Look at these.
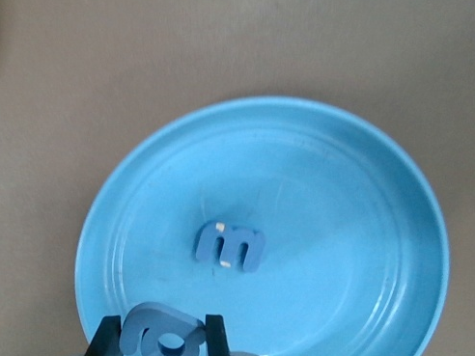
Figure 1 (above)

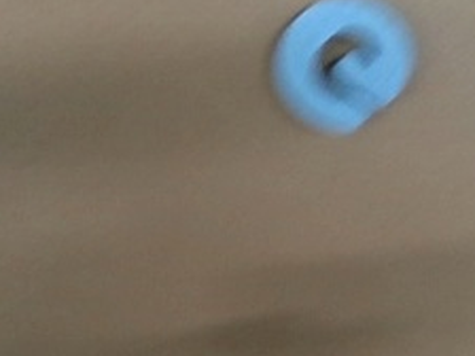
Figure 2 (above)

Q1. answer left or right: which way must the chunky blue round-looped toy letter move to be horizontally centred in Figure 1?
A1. Right

